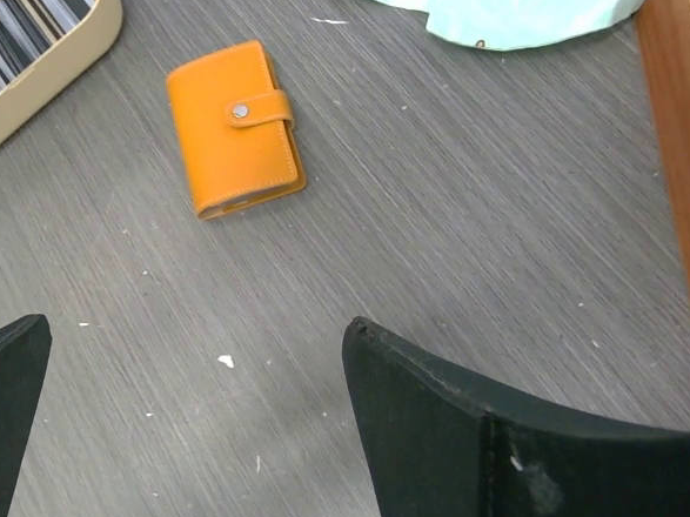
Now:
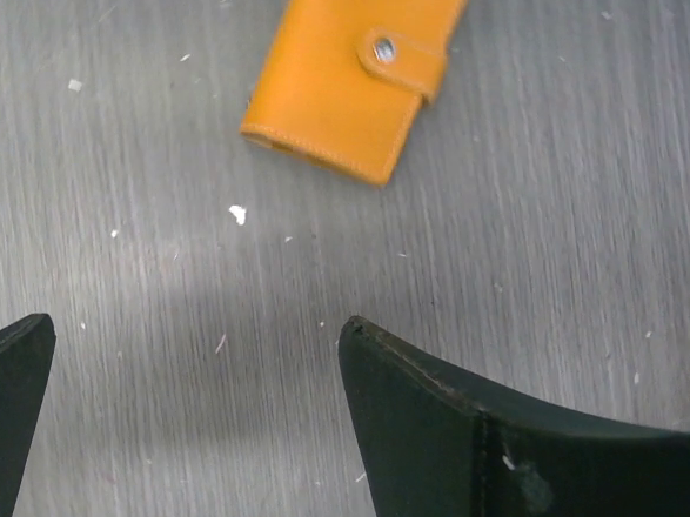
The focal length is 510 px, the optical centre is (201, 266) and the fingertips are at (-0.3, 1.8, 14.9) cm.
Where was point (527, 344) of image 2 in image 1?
[489, 357]
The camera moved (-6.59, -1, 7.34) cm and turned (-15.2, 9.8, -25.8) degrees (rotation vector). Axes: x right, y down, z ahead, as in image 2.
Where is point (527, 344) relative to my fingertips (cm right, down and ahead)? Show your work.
Same point in image 1: (489, 357)
Lens distortion: small
Corrected for the turn = (489, 357) rotated by (15.2, -9.8, 25.8) degrees = (346, 309)
Disparity in x = 346 - 527 = -181 px
Pixels from centre = 346 - 201 = 145 px
Depth = (focal length · move right - pixels from centre · move ahead) / disparity = (510 · (-6.59) - 145 · 7.34) / (-181) = (-3360.9 - 1064.3) / (-181) = -4425.2 / (-181) = 24.4 cm
Right of the camera = (x - centre x) · depth / focal length = (527 - 201) · 24.4 / 510 = 15.6 cm
Down from the camera = (y - centre y) · depth / focal length = (344 - 266) · 24.4 / 510 = 3.7 cm
From the fingertips = (right, down, depth) - fingertips = (15.6, 3.7, 24.4) - (-0.3, 1.8, 14.9) = (15.9, 1.9, 9.5) cm
Would the fingertips close on that exact spot? no
